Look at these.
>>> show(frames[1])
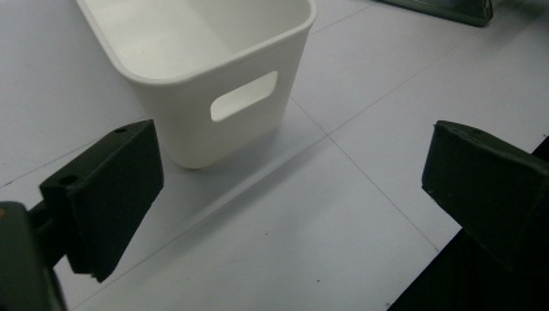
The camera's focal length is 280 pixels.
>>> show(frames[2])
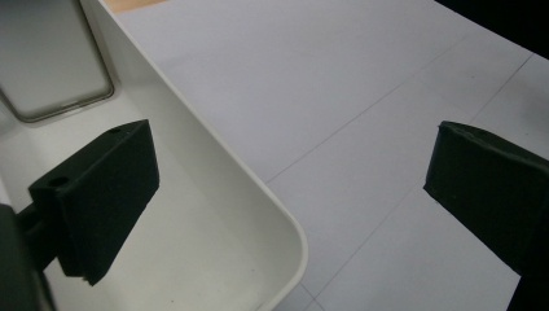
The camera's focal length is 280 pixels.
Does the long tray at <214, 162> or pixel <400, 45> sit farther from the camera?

pixel <400, 45>

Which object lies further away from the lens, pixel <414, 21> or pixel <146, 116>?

pixel <414, 21>

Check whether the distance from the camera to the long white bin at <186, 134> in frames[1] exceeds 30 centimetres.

no

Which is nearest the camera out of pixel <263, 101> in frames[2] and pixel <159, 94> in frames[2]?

pixel <159, 94> in frames[2]

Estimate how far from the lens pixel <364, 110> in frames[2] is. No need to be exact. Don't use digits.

thirty-two centimetres

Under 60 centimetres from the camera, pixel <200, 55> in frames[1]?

yes

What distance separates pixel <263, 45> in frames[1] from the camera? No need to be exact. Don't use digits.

twelve centimetres

